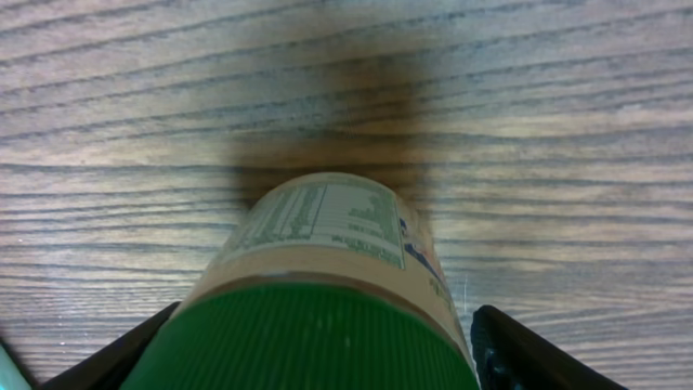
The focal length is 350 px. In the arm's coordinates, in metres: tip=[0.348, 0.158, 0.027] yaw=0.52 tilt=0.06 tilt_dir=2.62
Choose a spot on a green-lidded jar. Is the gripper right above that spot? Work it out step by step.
Green-lidded jar: pixel (316, 310)
Going straight down, the gripper lands at: (346, 256)
Gap right in the picture ≈ -0.003 m
Gap up in the picture ≈ 0.026 m, after correcting for the viewing angle (in raw pixels, the point is below the landing spot)
Picture right, in the arm's axes = (cos(yaw), sin(yaw)) = (cos(0.52), sin(0.52)) = (0.868, 0.497)
Picture up, in the arm's axes = (-sin(yaw), cos(yaw)) = (-0.497, 0.868)
Move = gap right × picture right + gap up × picture up = -0.003 × (0.868, 0.497) + 0.026 × (-0.497, 0.868) = (-0.016, 0.021) m
Target = tip + move = (0.348, 0.158) + (-0.016, 0.021) = (0.332, 0.179) m
Distance to move = √((-0.016)² + 0.021²) = 0.026 m
Lined up (within 0.02 m)? 0.026 ≥ 0.02, so no
